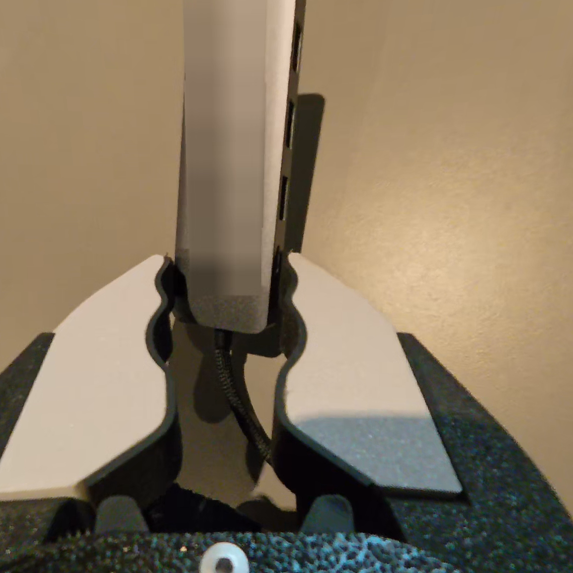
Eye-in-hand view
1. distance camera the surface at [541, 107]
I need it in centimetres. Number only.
14.2
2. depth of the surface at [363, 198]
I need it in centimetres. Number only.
15.0
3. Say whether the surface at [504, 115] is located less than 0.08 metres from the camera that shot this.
no
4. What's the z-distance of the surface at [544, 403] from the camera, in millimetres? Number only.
125
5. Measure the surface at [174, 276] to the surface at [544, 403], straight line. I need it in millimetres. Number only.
114
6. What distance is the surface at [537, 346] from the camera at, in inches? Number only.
5.1
